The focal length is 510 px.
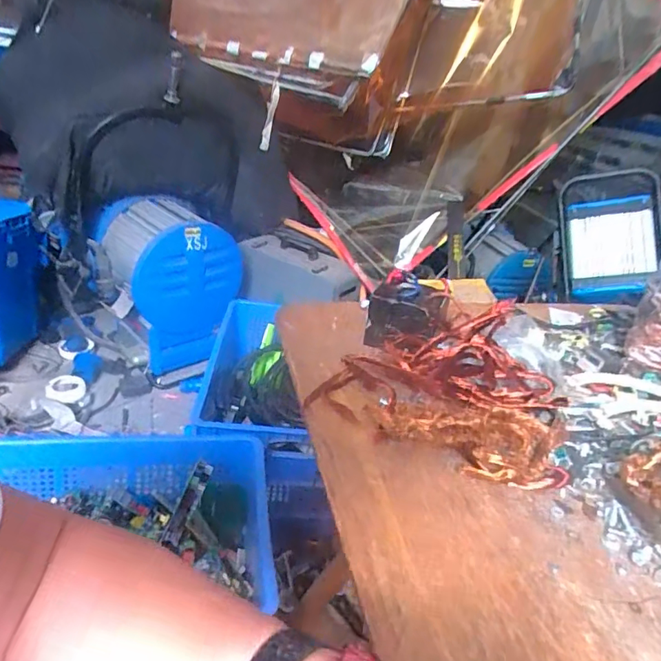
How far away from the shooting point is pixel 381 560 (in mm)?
359

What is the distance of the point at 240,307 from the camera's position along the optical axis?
143.8 cm

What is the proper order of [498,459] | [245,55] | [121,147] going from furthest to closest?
[121,147], [245,55], [498,459]

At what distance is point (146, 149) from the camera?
1.388 metres

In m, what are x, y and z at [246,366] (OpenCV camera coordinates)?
(-0.232, 0.100, 1.413)

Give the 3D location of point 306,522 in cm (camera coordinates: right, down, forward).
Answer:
(-5.3, 42.8, 113.2)

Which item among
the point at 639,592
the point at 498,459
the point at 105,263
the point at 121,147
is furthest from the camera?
the point at 105,263

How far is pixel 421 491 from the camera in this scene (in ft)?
1.385

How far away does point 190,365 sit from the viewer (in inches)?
66.43

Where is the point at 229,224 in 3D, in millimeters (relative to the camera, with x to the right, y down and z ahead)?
(-347, -364, 1752)

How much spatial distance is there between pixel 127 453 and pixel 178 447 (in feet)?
0.337

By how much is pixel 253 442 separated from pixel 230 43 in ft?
3.114

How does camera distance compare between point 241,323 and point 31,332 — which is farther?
point 31,332

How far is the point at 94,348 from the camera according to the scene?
66.91 inches

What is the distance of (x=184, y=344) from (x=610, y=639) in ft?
4.777

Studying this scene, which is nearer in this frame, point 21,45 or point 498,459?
point 498,459

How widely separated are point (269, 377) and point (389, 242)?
67.5 cm

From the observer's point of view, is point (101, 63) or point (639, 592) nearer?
point (639, 592)

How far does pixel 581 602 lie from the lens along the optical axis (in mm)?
343

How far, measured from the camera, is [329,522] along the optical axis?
1124 mm

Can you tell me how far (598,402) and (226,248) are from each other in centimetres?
111.6

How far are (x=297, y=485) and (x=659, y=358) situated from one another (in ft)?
2.469

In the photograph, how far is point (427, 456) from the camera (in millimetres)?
458
